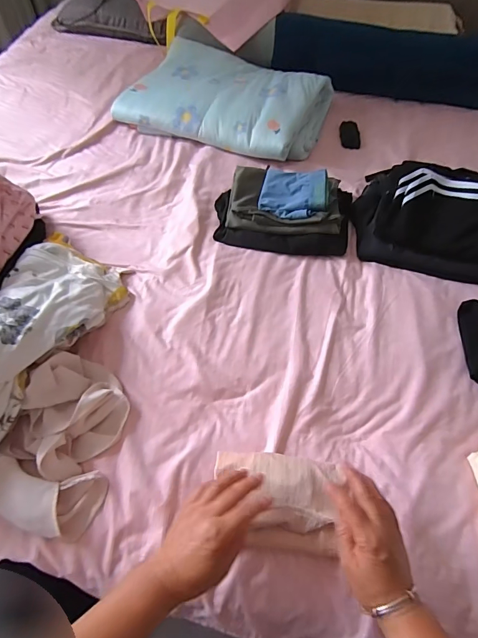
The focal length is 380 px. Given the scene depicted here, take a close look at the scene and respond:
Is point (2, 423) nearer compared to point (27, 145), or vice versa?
point (2, 423)

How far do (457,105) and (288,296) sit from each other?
96.7cm

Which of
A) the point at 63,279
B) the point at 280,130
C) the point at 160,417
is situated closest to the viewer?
the point at 160,417

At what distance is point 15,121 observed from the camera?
102.7 cm

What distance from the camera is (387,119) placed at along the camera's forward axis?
3.551 feet

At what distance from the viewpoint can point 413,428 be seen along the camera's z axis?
58.9 cm

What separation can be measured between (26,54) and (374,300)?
1.366 m

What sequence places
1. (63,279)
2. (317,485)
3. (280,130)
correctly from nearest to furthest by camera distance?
1. (317,485)
2. (63,279)
3. (280,130)

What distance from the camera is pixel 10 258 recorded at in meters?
0.683

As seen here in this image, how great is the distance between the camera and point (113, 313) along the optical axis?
2.264ft

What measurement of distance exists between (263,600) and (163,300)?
0.462m

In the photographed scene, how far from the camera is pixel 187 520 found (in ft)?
1.489

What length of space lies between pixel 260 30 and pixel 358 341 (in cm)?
99.7

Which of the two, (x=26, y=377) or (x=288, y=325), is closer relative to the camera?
(x=26, y=377)

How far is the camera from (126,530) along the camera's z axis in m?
0.518

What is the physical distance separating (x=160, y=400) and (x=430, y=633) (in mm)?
421

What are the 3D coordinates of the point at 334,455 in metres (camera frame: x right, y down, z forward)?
(0.141, 0.200, 0.568)

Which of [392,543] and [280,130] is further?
[280,130]

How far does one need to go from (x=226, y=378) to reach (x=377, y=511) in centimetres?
28.3

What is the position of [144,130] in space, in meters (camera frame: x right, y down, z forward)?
(-0.255, -0.512, 1.010)

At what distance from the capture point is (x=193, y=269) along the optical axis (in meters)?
0.734

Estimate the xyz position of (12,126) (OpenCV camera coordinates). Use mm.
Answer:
(-603, -514, 1013)

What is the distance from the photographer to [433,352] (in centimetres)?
64.5
